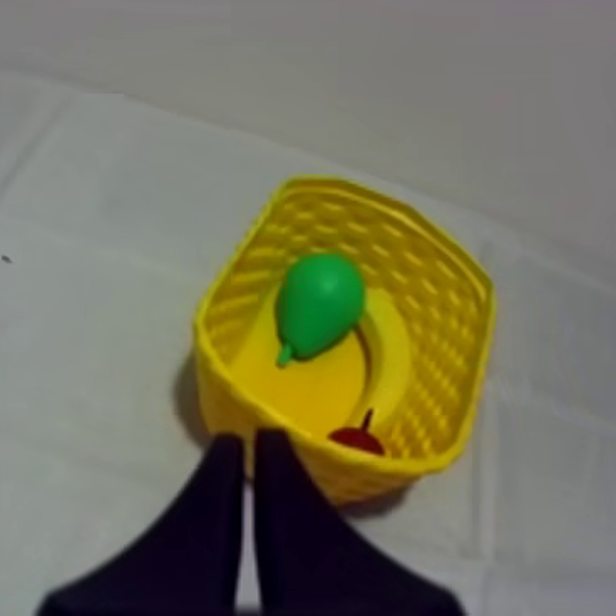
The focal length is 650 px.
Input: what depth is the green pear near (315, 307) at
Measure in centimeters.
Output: 46.7 cm
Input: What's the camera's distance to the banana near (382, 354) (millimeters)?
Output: 481 mm
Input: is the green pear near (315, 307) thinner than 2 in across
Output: No
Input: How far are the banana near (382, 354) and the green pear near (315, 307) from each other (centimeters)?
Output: 6.4 cm
